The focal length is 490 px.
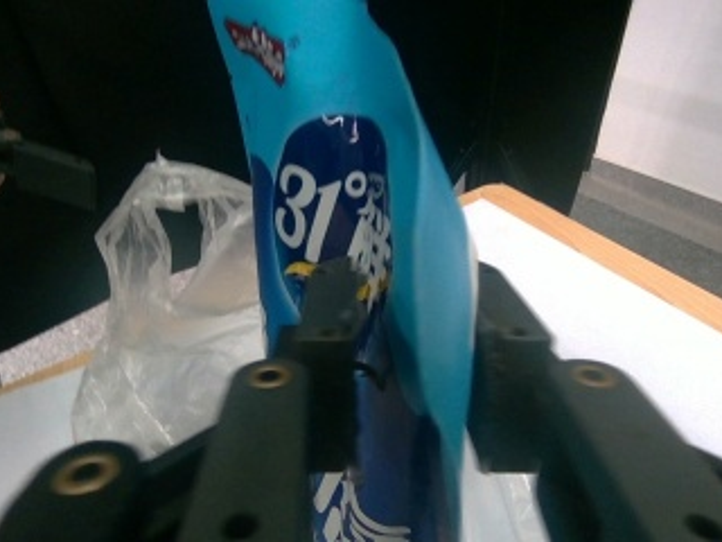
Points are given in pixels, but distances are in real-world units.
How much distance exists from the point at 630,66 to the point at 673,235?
21.98 inches

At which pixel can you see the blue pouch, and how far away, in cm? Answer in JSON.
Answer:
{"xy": [355, 193], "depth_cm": 11.3}

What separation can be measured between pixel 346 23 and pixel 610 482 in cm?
9.1

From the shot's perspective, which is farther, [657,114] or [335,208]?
[657,114]

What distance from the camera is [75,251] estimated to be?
1.066 meters

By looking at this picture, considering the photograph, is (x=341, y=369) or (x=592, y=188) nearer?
(x=341, y=369)

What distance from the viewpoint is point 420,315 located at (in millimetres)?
81

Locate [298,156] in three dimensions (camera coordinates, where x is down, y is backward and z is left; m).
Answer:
(-0.027, -0.117, 0.015)

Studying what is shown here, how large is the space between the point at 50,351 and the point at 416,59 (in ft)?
3.859

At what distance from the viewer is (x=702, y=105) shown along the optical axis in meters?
1.437

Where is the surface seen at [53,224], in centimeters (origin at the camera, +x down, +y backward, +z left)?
(-9.5, -100.4, 63.5)

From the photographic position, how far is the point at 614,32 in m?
1.188

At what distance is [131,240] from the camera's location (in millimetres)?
280

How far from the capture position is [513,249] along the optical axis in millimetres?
449

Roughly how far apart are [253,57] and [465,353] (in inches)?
3.41

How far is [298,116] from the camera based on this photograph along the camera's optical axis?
113 millimetres

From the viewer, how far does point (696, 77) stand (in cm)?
142.2
